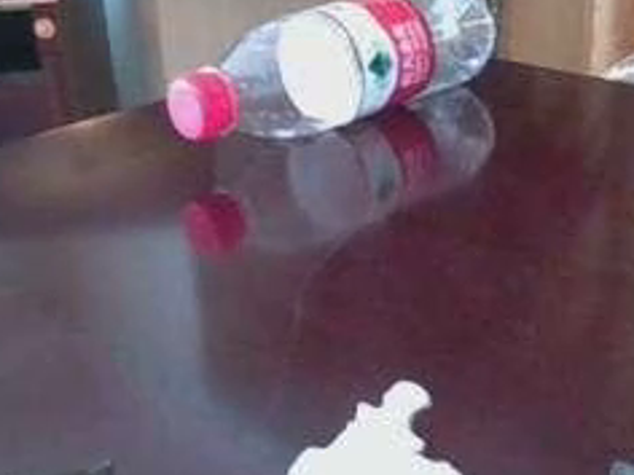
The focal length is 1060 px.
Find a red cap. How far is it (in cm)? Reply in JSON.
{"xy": [202, 97], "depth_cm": 49.2}
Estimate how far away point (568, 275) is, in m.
0.390
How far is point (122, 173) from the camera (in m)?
0.535
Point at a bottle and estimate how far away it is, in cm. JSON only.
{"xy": [315, 71], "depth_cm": 53.7}
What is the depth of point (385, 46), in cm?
54.5
